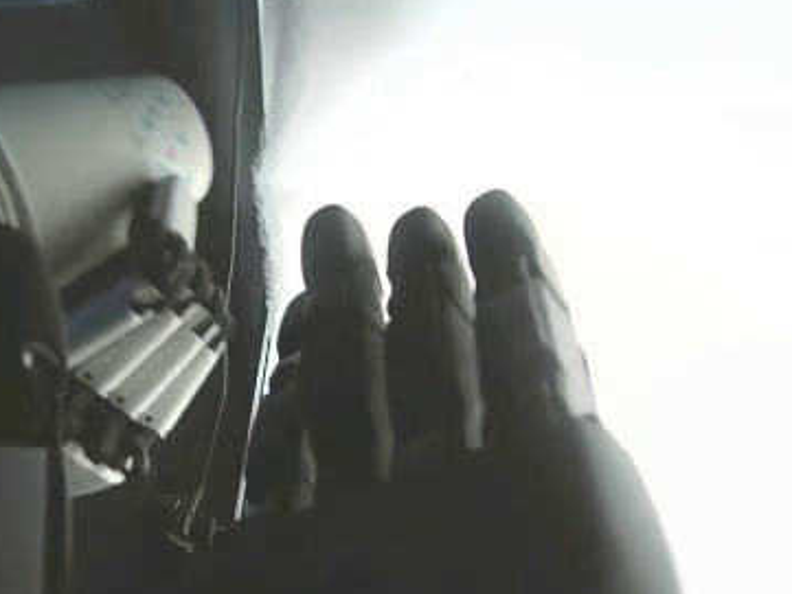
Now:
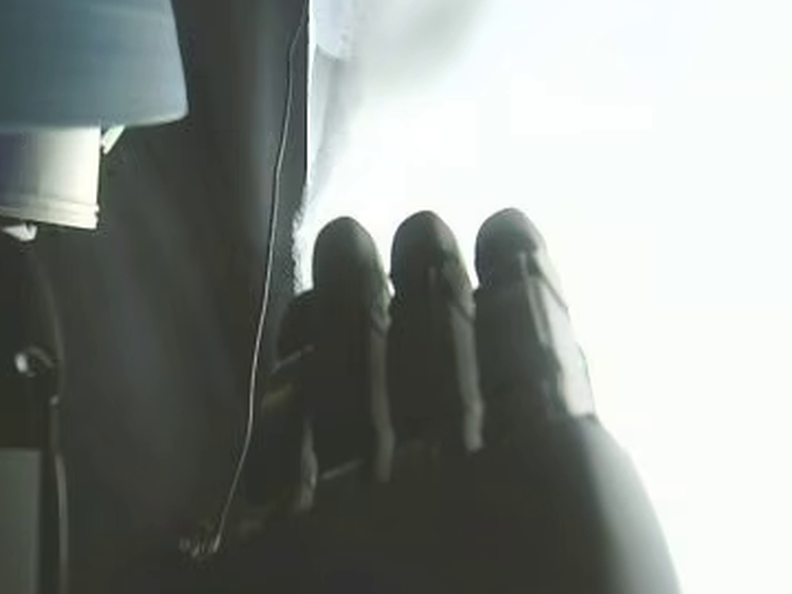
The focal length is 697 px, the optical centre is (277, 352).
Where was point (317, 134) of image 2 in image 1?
[269, 76]
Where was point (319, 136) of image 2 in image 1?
[271, 77]
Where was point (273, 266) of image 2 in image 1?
[237, 218]
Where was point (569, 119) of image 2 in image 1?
[517, 34]
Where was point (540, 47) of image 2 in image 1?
out of view
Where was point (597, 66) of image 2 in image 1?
out of view
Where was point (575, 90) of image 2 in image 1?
[522, 4]
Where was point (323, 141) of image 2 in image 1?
[276, 81]
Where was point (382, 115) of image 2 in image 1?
[334, 49]
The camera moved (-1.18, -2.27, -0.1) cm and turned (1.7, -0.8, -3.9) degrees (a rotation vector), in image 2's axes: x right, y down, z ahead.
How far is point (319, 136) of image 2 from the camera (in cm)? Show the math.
In image 1: (271, 77)
Lens distortion: small
With the camera's turn undone = (271, 77) rotated by (-1.7, 0.8, 3.9) degrees = (299, 101)
Shift in y = 101 - 136 = -35 px
Pixels from centre = 101 - 352 = -251 px
Depth = (focal length * move down - pixels from centre * move ahead) / shift = (697 * (-2.27) - (-251) * (-0.1)) / (-35) = (-1582.19 - 25.1) / (-35) = -1607.29 / (-35) = 45.9 cm
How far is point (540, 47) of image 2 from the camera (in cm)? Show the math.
In image 1: out of view, so can't triangulate
Depth: about 34.5 cm
